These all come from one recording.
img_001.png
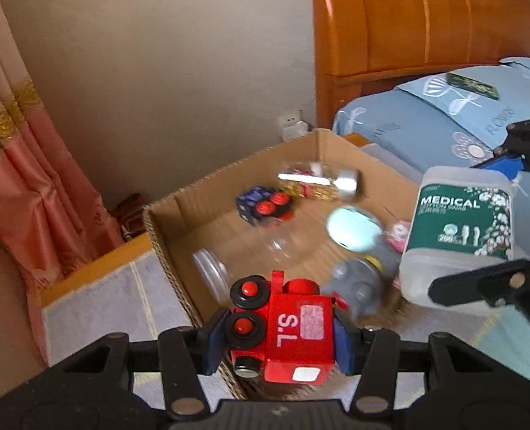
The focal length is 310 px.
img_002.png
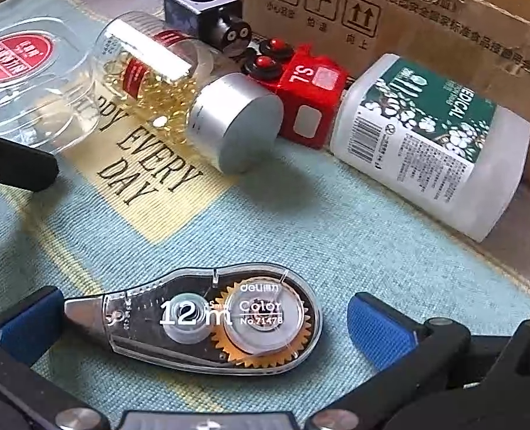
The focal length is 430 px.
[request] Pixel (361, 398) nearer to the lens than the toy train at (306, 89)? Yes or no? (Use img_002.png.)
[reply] yes
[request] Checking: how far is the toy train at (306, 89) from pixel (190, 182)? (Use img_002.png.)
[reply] 0.068 metres
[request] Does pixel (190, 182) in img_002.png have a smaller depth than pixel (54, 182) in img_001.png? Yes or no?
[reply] yes
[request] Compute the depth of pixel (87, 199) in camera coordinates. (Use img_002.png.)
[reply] 0.177 metres
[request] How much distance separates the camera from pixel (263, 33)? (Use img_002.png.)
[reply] 0.257 metres
